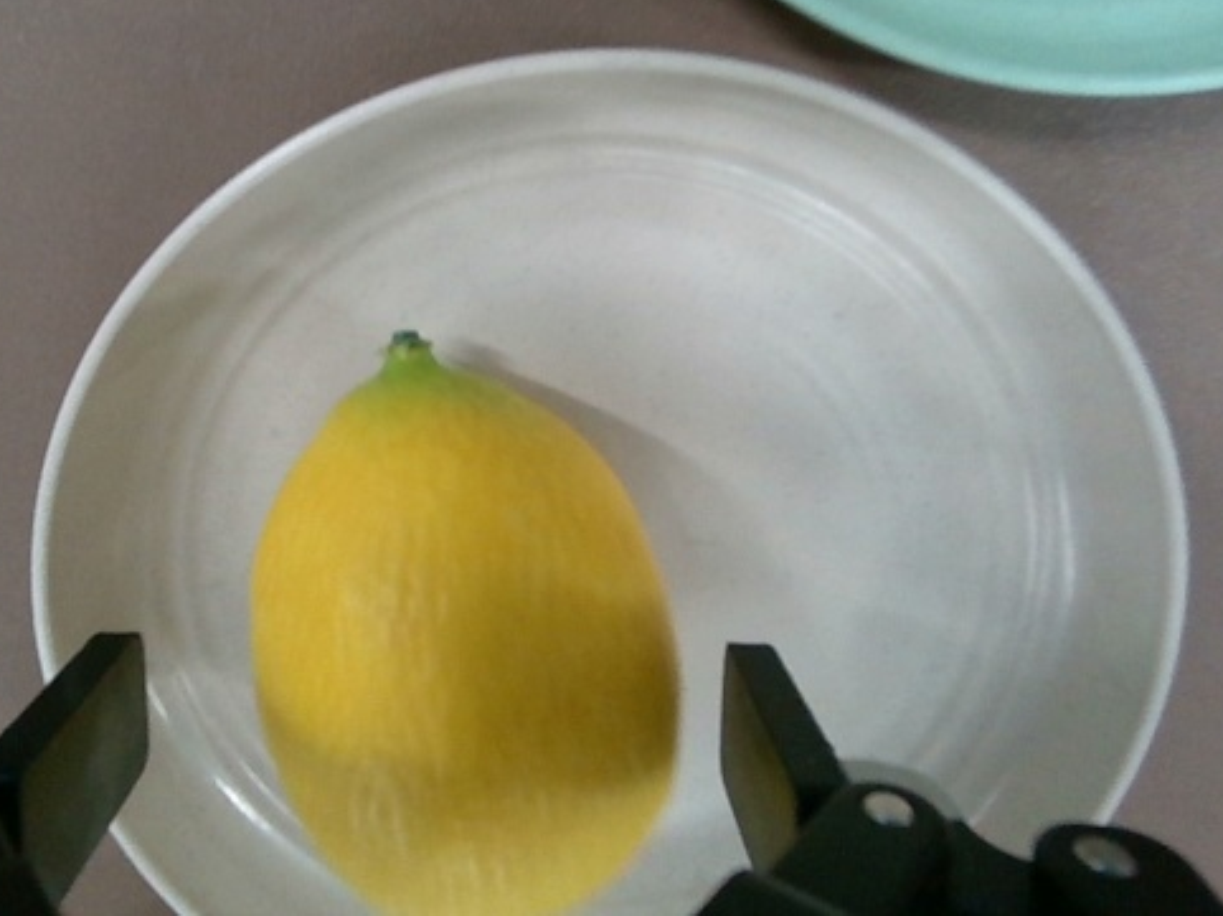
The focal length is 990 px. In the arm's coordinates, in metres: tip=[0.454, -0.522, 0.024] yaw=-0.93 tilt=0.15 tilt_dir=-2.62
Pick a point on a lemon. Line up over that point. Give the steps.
Lemon: at (468, 638)
Going straight down, the gripper lands at: (435, 689)
Gap right in the picture ≈ 0.007 m
Gap up in the picture ≈ 0.024 m
Picture right, in the arm's axes = (cos(yaw), sin(yaw)) = (cos(-0.93), sin(-0.93)) = (0.598, -0.802)
Picture up, in the arm's axes = (-sin(yaw), cos(yaw)) = (0.802, 0.598)
Move = gap right × picture right + gap up × picture up = 0.007 × (0.598, -0.802) + 0.024 × (0.802, 0.598) = (0.023, 0.009) m
New position = tip + move = (0.454, -0.522) + (0.023, 0.009) = (0.477, -0.513) m
Distance to move = √(0.023² + 0.009²) = 0.025 m
Lined up before moving (within 0.02 m)? 0.025 ≥ 0.02, so no
